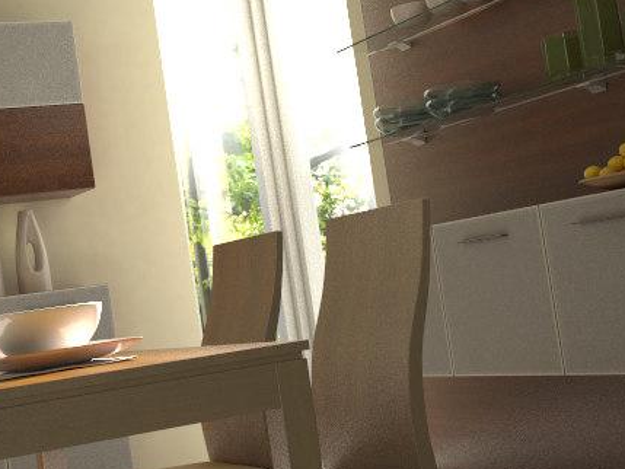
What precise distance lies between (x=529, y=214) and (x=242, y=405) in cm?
251

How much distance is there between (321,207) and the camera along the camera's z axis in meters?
6.57

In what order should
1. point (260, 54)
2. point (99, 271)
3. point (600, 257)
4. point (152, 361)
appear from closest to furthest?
point (152, 361) < point (600, 257) < point (99, 271) < point (260, 54)

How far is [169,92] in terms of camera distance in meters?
6.58

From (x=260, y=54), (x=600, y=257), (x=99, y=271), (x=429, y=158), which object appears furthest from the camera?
(x=260, y=54)

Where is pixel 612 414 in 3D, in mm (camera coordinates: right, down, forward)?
(1050, 633, 4682)

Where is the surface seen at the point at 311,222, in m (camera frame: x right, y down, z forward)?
(-0.01, -0.06, 6.67)

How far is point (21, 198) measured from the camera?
19.1 feet

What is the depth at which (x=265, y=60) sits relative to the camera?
680 cm

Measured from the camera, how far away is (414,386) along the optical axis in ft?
8.26

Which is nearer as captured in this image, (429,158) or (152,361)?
(152,361)

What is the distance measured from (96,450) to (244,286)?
2774 mm

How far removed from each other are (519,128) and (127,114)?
86.3 inches

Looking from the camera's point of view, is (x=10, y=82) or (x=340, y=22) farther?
(x=340, y=22)

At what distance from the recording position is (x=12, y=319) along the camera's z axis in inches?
89.2

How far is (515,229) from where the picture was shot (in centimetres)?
448

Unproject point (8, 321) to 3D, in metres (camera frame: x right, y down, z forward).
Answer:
(-0.54, 0.16, 2.27)

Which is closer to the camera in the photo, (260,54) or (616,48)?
(616,48)

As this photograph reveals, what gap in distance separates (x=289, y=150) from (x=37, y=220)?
1427mm

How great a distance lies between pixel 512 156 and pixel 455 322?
68 centimetres

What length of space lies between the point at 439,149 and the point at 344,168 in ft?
3.35

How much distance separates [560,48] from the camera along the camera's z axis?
173 inches

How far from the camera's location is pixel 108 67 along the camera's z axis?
20.7 feet
